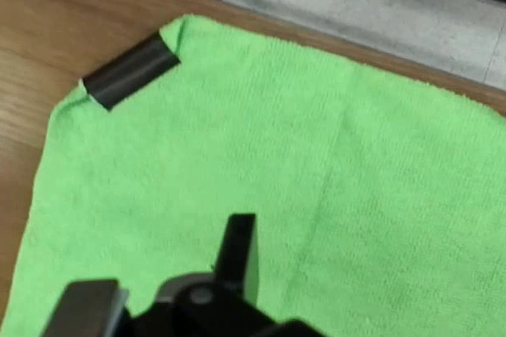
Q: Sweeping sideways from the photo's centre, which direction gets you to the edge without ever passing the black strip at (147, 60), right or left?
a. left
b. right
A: b.
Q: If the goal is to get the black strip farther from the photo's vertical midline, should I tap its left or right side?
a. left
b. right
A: b.
